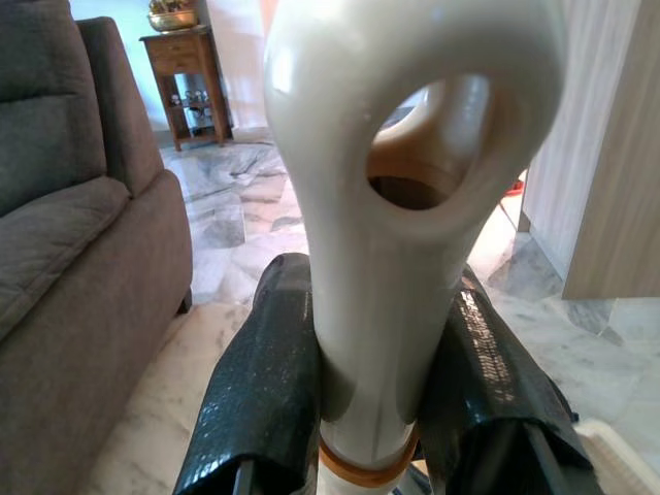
For this image, determine the depth of the point at (612, 191).
40.4 inches

What's the camera depth reading for the point at (627, 22)?
34.6 inches

Tell me the distance between the camera and the point at (131, 378).
37.1 inches

If I'm looking through this camera, how far away is the point at (77, 187)?
34.3 inches

What's the range from the camera to the point at (78, 213)?
32.3 inches

How far away does the point at (41, 141) sit from the point where this was shot?
33.1 inches

What's the spatial distance between the point at (78, 213) and the point at (41, 141)?
6.7 inches

Would you say the point at (105, 237) sits under 47 inches away from the camera? Reply YES or NO.
YES

